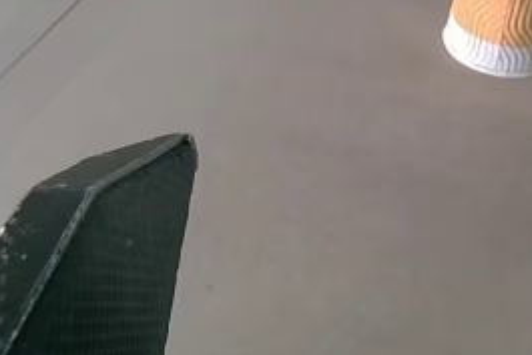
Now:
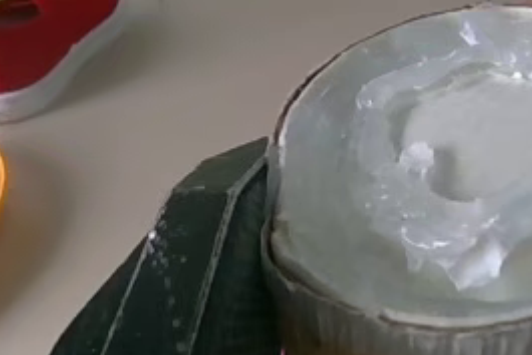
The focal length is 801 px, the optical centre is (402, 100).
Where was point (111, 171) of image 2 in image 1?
out of view
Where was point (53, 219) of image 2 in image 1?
out of view
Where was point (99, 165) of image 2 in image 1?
out of view
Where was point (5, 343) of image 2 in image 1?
out of view
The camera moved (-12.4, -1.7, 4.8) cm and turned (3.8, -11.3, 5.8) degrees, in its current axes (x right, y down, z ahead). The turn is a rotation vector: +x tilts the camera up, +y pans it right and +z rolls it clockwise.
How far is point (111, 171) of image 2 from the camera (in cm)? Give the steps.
Same point in image 1: out of view, so can't triangulate
Estimated depth ≈ 43.7 cm
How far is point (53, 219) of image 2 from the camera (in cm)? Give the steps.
Same point in image 1: out of view, so can't triangulate
Estimated depth ≈ 40.3 cm
